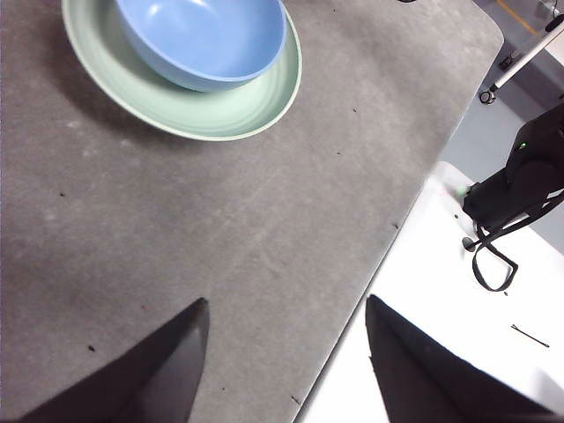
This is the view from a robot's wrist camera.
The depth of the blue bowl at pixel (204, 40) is 424mm.
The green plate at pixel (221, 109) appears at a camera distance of 416mm.
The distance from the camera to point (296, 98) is 476mm.
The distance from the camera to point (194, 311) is 110mm.
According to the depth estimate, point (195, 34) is 418mm from the camera.
